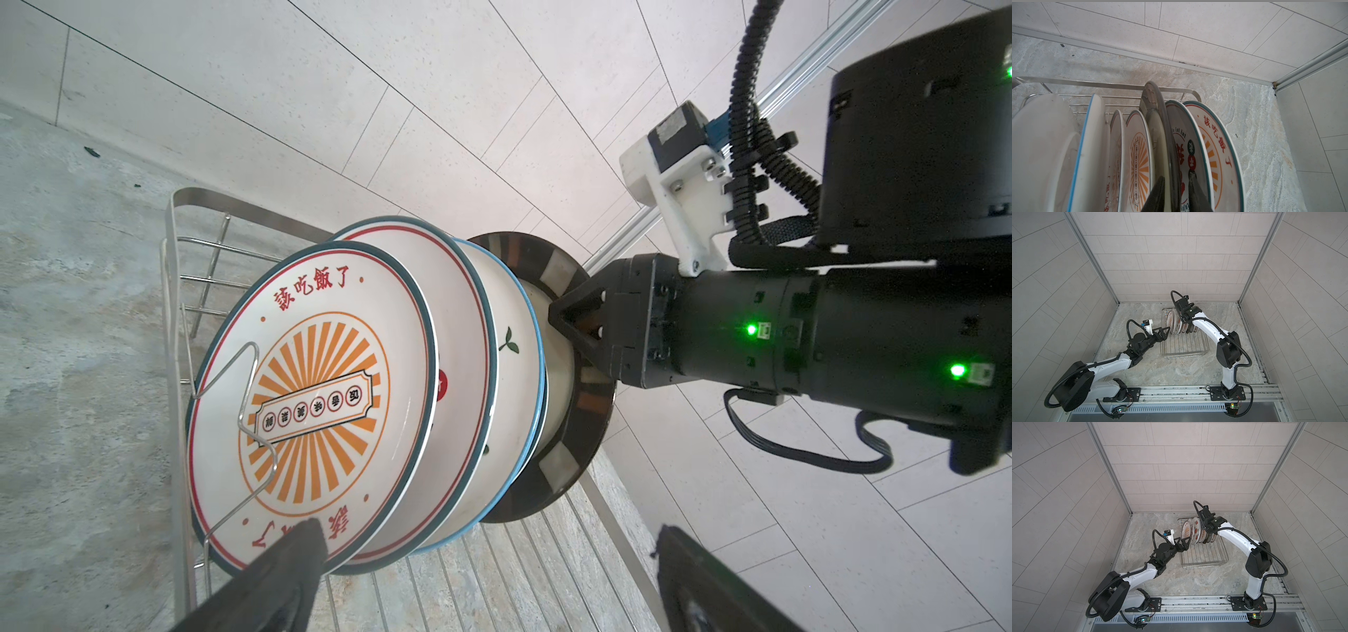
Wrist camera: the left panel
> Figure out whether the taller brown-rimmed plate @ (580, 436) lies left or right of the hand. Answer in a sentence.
The lateral correction needed for the taller brown-rimmed plate @ (580, 436) is to the right.
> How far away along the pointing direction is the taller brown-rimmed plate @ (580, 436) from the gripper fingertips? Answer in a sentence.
Along the tool axis, the taller brown-rimmed plate @ (580, 436) sits beyond the tool tip by 13.2 centimetres.
